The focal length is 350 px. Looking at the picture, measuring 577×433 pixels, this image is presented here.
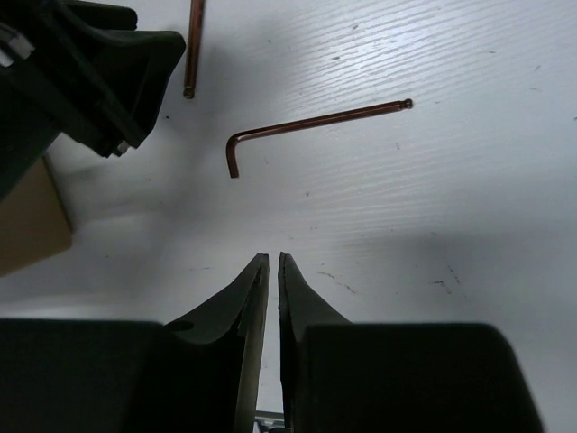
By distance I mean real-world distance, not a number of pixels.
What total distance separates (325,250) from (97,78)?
0.620 ft

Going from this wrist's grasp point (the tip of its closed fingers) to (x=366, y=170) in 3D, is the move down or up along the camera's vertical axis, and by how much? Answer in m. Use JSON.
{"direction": "up", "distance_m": 0.053}

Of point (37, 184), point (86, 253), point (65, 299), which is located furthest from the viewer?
point (65, 299)

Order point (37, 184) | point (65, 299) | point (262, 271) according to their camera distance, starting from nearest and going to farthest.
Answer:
point (262, 271), point (37, 184), point (65, 299)

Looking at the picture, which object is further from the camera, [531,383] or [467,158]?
[531,383]

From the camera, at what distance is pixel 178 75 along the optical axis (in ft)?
0.938

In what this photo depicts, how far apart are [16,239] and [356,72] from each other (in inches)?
13.26

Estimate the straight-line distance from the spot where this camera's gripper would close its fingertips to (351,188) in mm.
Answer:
130

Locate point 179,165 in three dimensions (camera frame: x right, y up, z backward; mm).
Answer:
(-95, 49, -309)

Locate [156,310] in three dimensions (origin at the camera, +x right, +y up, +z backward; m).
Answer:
(-0.138, -0.093, -0.368)

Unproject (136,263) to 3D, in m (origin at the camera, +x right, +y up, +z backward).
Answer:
(-0.156, -0.043, -0.360)

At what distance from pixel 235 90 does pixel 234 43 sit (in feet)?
0.110

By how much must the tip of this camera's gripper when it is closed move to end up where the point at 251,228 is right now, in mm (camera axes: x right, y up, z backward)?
(-26, 11, -151)

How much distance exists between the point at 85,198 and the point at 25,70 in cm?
23.6

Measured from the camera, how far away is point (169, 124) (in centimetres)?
30.2

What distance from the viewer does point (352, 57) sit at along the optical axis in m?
0.237

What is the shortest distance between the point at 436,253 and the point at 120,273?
31.1 cm

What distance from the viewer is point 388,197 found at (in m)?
0.253

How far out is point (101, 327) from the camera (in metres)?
0.034

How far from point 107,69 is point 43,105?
0.142ft

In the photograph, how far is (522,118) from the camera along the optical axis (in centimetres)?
21.2

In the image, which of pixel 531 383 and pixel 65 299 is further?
pixel 65 299

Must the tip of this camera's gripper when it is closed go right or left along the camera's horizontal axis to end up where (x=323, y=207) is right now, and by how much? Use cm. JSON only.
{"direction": "right", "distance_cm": 3.3}

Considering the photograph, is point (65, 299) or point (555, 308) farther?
point (65, 299)

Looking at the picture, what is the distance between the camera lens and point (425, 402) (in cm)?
3.0

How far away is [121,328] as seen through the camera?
34mm

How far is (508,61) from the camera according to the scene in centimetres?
20.7
